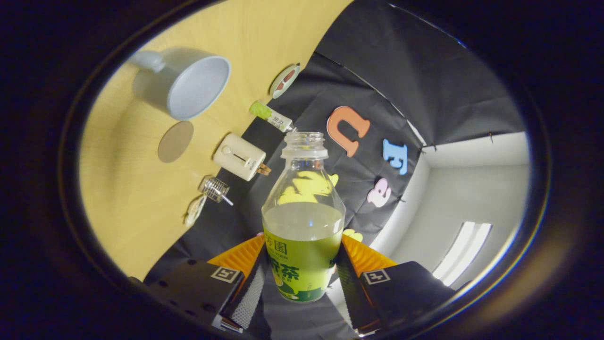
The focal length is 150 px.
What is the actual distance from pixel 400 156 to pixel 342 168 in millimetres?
600

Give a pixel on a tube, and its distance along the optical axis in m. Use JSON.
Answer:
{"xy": [272, 115], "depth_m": 0.511}

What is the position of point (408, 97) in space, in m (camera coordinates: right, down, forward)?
(0.699, -0.591, 0.727)

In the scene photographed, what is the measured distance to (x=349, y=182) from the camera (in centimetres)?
97.4

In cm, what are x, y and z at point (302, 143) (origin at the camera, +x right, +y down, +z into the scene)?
(-0.3, -2.2, 9.7)

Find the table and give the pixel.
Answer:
(128,199)

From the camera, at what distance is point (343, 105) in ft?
2.819

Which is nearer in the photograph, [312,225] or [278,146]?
[312,225]

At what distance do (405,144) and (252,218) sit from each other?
4.467ft

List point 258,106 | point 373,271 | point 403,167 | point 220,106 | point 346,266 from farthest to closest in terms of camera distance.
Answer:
1. point 403,167
2. point 258,106
3. point 220,106
4. point 346,266
5. point 373,271

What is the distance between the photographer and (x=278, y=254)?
0.095 metres

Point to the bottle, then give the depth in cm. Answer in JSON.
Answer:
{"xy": [302, 222], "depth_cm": 8.9}

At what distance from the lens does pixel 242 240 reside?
0.808m

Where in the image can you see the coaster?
(175,142)

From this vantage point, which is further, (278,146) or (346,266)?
(278,146)

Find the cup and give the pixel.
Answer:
(184,82)

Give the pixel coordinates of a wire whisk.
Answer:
(216, 189)

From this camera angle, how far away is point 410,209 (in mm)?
1299

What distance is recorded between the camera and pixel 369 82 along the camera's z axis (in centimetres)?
83.6

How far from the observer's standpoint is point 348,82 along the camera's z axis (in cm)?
83.2

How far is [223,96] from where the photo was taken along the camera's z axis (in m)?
0.295

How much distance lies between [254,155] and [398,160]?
3.722 ft

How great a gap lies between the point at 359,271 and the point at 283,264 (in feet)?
0.185
